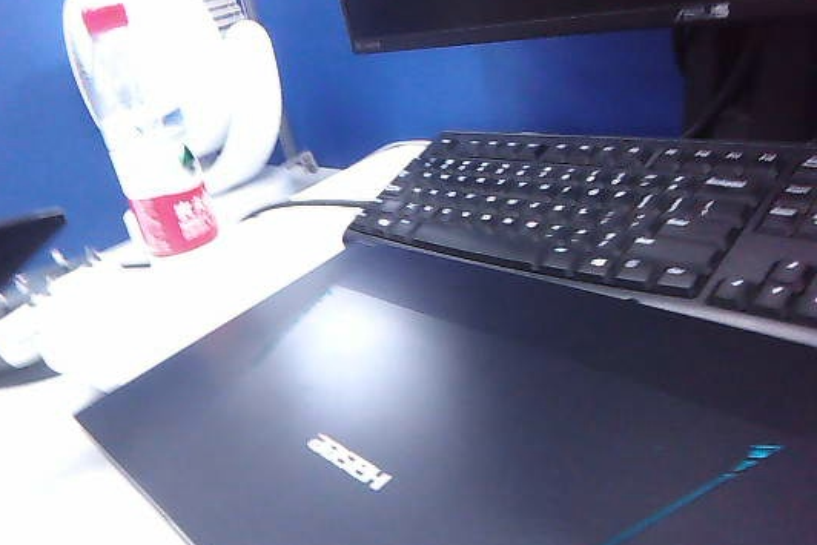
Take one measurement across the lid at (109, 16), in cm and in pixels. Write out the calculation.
Physical size ≈ 2.9 cm
Edges: (85, 23), (125, 13)
Size in the image = √((125 − 85)² + (23 − 13)²) = 41 px
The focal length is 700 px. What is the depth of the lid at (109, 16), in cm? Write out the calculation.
Depth = focal length × physical size ÷ size in the image = 700 × 2.9 ÷ 41 = 49.5 cm
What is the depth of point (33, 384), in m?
0.616
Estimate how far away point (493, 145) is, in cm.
56.9
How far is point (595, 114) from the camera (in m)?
0.613
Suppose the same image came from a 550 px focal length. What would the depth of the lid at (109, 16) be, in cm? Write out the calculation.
Depth = focal length × physical size ÷ size in the image = 550 × 2.9 ÷ 41 = 38.9 cm
